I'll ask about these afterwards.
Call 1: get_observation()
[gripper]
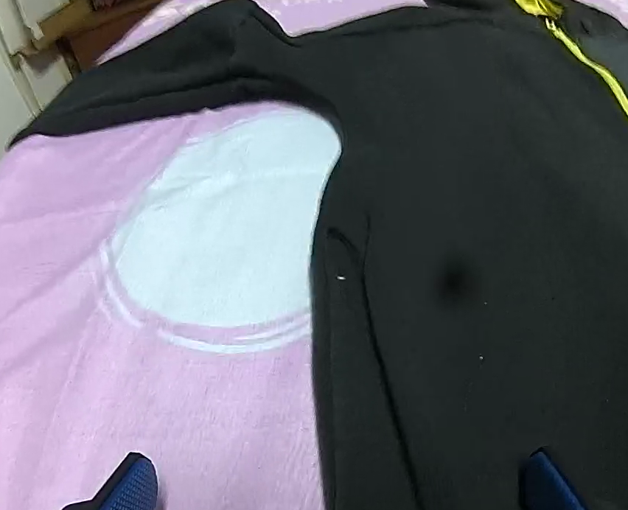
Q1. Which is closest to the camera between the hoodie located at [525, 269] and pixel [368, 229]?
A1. the hoodie located at [525, 269]

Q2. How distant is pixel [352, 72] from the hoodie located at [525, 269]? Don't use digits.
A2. eighteen centimetres

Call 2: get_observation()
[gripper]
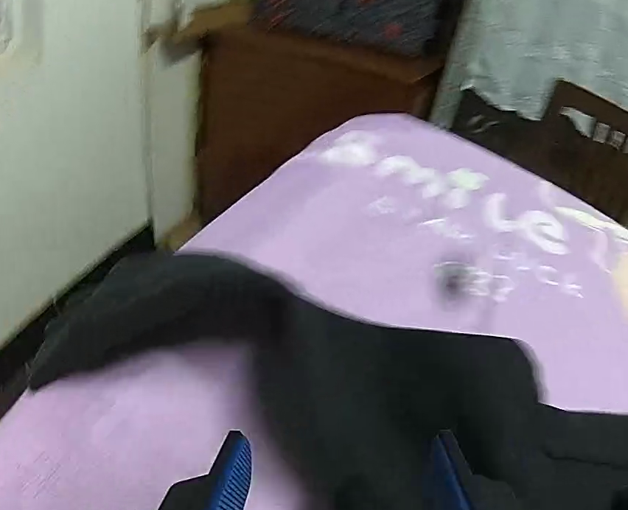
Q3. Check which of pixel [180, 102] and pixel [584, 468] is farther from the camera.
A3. pixel [180, 102]

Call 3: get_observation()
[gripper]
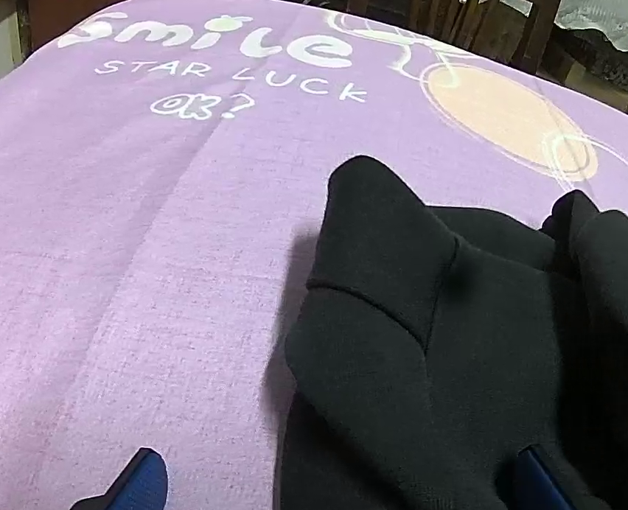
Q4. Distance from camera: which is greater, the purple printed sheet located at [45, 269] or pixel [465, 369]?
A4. the purple printed sheet located at [45, 269]

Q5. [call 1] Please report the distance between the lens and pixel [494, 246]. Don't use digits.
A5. fifteen centimetres

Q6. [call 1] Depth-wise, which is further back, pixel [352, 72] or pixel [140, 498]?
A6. pixel [352, 72]

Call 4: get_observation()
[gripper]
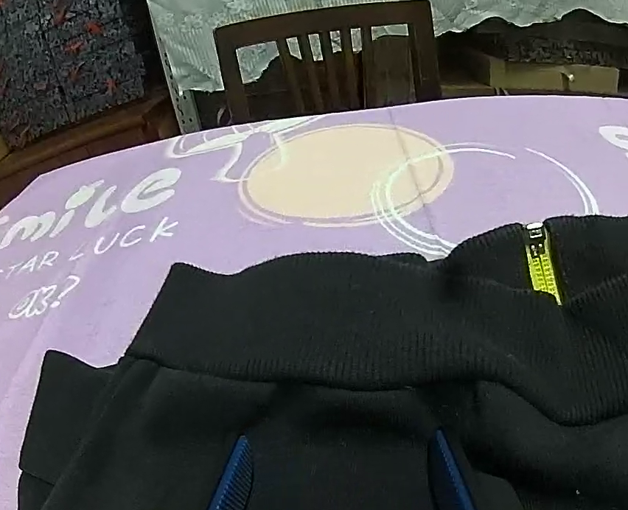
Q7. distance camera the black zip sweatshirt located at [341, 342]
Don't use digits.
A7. twelve centimetres

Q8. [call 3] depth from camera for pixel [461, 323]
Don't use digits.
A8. thirteen centimetres

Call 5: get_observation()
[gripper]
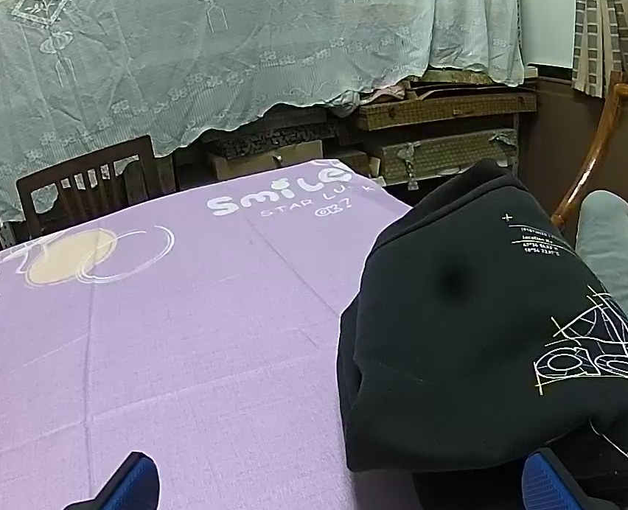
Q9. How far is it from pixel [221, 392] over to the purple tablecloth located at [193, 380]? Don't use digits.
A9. three centimetres

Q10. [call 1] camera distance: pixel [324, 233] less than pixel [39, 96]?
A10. yes

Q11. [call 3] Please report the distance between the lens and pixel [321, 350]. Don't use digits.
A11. eleven centimetres

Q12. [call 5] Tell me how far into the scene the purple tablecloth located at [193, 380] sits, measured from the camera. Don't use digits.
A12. thirty-two centimetres

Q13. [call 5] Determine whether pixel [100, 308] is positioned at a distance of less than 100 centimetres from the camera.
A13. yes

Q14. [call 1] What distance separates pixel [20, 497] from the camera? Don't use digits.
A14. eleven centimetres

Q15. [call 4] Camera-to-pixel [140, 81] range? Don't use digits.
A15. one hundred one centimetres

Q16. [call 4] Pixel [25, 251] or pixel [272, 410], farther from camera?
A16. pixel [25, 251]

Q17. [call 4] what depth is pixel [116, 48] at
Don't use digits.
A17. ninety-six centimetres

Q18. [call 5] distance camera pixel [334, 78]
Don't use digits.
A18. one hundred thirty centimetres

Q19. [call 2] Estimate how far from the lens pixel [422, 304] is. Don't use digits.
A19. twenty-eight centimetres

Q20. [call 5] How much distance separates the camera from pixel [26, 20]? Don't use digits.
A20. eighty-nine centimetres

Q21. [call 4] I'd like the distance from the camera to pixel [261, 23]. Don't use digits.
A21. sixty-two centimetres

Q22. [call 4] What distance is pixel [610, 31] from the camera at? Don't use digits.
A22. seventy-eight centimetres

